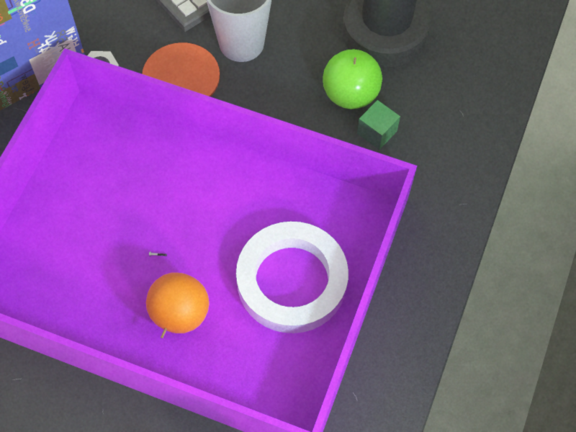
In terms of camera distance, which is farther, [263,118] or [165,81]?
[165,81]

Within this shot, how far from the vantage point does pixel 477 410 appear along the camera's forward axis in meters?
1.667

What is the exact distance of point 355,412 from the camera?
3.053 ft

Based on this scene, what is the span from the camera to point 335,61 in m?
1.043

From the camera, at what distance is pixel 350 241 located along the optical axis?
1.007 meters

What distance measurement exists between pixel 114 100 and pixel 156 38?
0.102 metres

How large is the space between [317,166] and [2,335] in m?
0.372

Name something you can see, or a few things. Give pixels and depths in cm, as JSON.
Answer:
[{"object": "coaster", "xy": [184, 68], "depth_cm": 109.9}]

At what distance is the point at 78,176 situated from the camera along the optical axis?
103.7 cm

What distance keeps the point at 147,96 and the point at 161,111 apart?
2.7cm

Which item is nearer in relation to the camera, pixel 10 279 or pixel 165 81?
pixel 10 279

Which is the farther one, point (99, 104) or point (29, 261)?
point (99, 104)

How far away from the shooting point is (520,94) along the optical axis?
109.3 cm

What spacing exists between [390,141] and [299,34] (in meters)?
0.178

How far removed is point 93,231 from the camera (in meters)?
1.009

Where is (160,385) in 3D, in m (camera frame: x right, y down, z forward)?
(-0.119, 0.158, 0.880)

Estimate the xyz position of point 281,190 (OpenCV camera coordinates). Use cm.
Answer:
(-0.7, -2.8, 103.3)

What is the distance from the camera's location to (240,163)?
3.433 ft
